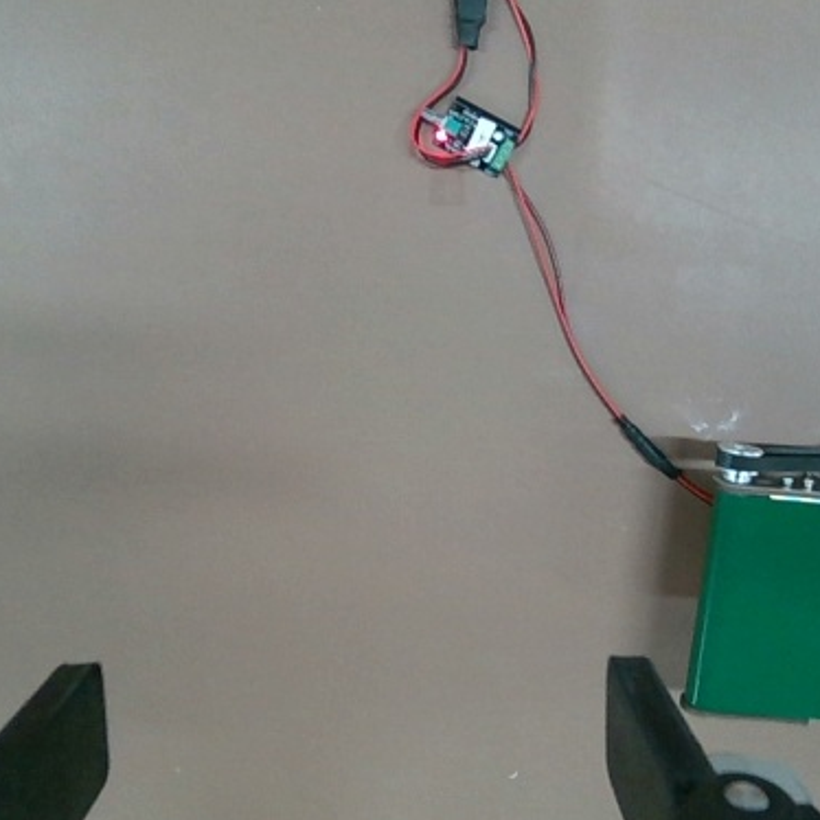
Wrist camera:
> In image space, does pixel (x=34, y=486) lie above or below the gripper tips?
Pixel (x=34, y=486) appears above the gripper tips in the photo.
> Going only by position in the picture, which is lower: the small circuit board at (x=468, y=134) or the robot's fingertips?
In the picture, the robot's fingertips appear lower than the small circuit board at (x=468, y=134).
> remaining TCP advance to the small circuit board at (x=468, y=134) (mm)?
Counting only the direction the gripper points, the small circuit board at (x=468, y=134) is ahead of the jaw tips by 411 mm.
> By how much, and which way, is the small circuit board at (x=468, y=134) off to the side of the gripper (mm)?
For the fingers to line up with the small circuit board at (x=468, y=134), the hand should shift 45 mm right.
